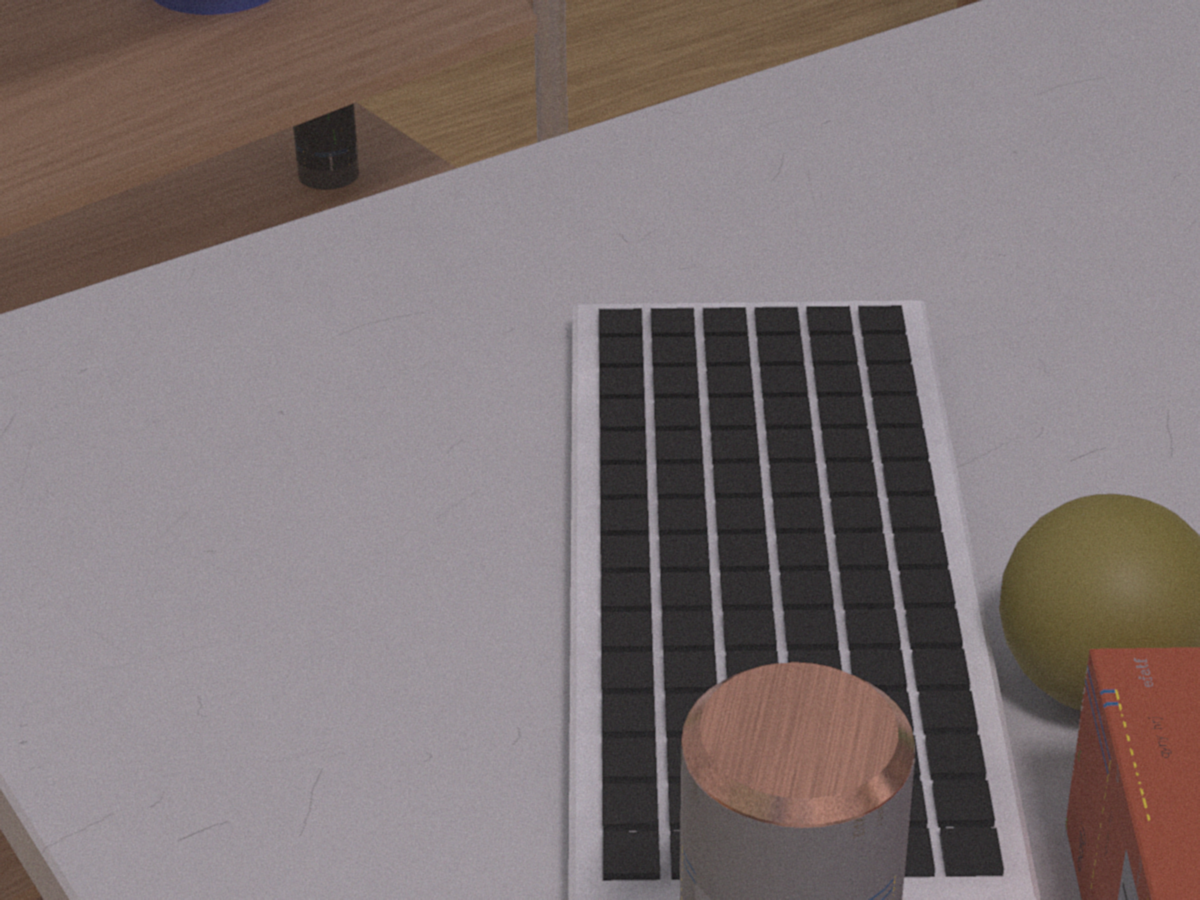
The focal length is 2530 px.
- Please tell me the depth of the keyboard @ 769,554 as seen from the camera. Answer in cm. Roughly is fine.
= 81
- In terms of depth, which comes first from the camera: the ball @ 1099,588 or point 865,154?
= ball @ 1099,588
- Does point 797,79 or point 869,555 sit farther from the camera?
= point 797,79
